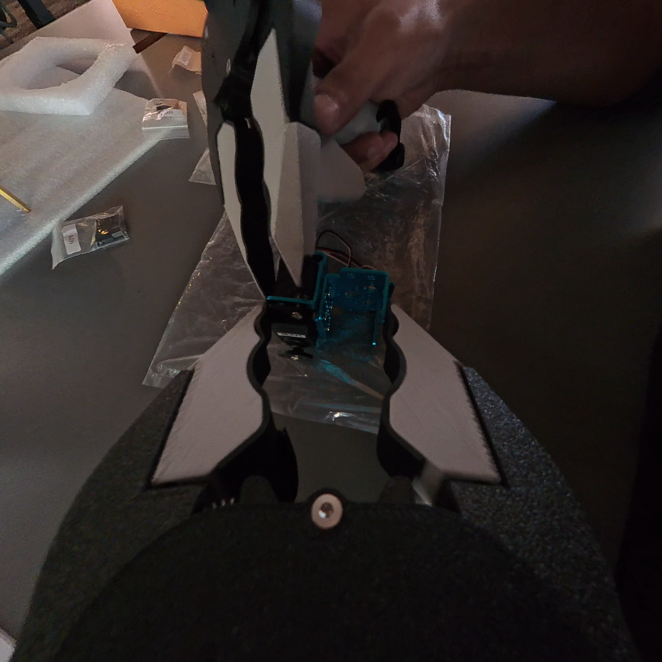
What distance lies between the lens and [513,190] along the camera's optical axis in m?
0.23

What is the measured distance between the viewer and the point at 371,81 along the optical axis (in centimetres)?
14.5

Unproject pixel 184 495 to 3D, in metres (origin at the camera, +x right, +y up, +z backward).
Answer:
(-0.030, -0.034, -0.057)

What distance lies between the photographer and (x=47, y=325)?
0.653ft

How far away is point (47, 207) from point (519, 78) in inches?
15.59

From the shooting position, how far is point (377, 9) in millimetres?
148

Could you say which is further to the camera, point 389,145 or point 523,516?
point 389,145

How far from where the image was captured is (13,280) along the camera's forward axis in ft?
0.71

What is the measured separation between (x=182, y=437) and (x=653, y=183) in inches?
14.24

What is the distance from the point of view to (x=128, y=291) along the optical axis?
207 millimetres

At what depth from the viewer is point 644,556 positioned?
0.13 metres

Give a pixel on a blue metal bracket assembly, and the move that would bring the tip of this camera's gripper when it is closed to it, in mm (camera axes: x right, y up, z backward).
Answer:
(358,301), offset (16, 3, -14)

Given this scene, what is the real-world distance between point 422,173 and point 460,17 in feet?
0.29

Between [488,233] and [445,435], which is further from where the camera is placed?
[488,233]

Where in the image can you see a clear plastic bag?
(394, 222)

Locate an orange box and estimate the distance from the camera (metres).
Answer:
[161,14], 0.333 metres

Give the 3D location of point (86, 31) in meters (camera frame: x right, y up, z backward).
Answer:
(-0.320, 0.391, -0.363)

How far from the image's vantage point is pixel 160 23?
1.122 feet

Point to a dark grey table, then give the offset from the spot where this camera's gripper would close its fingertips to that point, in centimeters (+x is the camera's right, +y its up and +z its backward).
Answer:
(89, 340), offset (-16.8, -2.1, -4.0)

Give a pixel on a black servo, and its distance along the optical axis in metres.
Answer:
(290, 329), 0.140 metres

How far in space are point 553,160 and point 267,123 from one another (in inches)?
9.97

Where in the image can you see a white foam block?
(53, 79)

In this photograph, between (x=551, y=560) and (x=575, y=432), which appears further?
(x=575, y=432)
